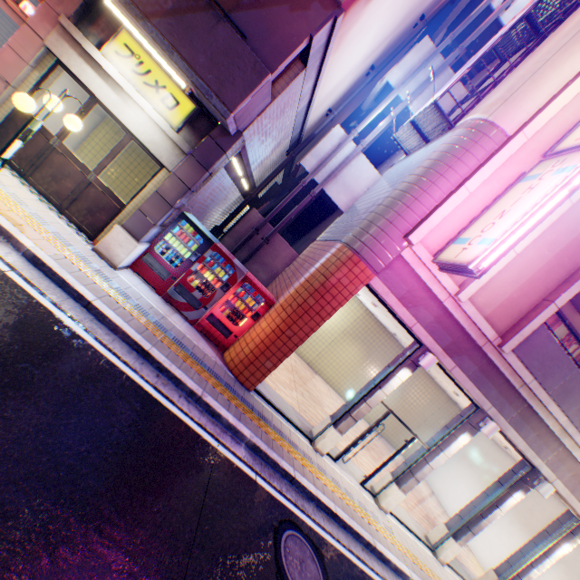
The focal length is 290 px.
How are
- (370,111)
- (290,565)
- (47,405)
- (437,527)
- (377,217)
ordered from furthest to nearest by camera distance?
(370,111) > (437,527) > (377,217) > (290,565) > (47,405)

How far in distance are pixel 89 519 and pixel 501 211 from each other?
28.2 feet

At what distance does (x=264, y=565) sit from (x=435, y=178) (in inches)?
331

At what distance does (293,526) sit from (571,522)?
35.2 feet

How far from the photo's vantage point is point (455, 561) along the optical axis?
10.5 metres

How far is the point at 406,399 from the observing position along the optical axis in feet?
54.1

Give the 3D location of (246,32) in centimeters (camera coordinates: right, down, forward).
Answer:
(-83, -498, 560)

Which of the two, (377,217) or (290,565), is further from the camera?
(377,217)

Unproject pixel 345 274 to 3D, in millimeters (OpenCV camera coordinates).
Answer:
(1415, -403, 7363)

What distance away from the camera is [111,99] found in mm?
6312

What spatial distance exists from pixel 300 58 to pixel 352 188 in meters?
5.85

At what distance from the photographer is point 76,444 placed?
3512 millimetres

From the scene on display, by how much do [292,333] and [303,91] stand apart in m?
6.51

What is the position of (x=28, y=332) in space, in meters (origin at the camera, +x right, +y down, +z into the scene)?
(-3.73, 0.60, 4.14)

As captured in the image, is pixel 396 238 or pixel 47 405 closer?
pixel 47 405

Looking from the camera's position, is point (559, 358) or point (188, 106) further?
point (559, 358)

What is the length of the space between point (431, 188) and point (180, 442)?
769cm

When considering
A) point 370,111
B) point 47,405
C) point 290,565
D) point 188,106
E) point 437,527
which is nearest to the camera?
point 47,405

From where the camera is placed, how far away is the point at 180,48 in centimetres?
546

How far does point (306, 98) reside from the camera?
8625 mm

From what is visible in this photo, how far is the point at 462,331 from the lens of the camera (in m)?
7.88

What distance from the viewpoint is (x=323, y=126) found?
12.8 meters

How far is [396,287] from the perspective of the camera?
754cm
